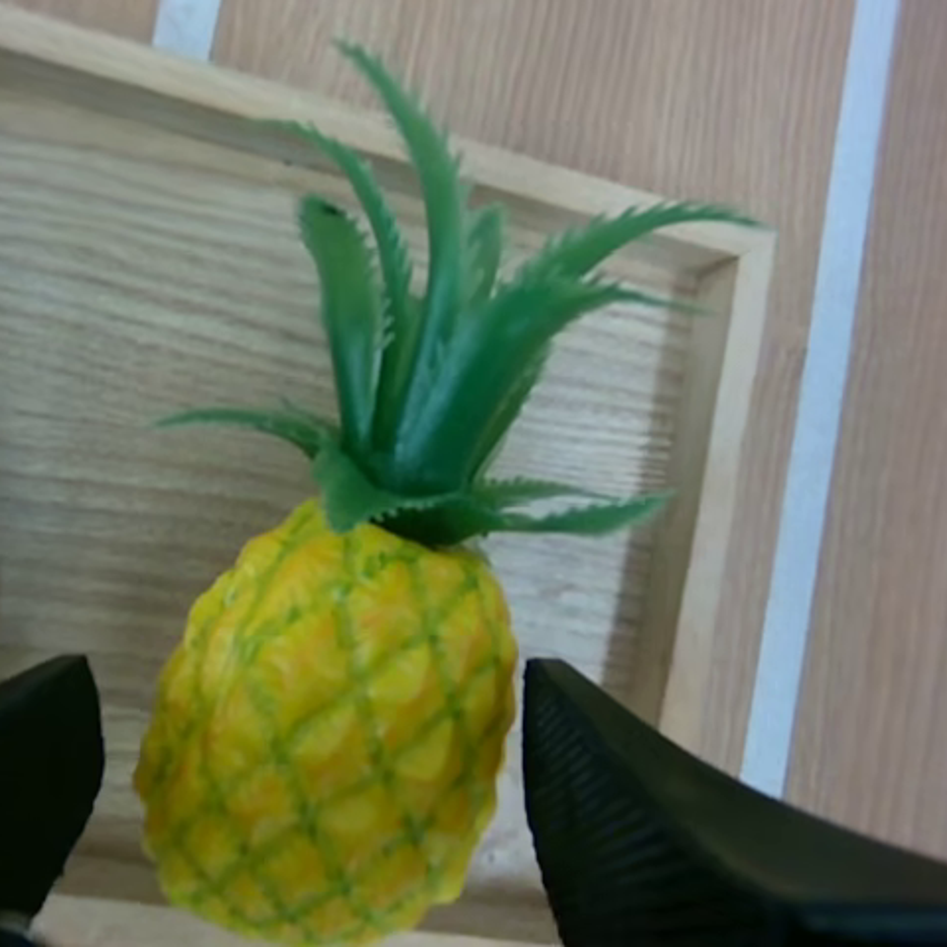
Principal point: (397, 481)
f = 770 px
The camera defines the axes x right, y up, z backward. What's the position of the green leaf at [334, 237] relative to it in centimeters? -0.9, 3.4, -10.8
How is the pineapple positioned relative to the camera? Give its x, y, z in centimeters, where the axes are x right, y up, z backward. -1.0, -3.8, -10.2
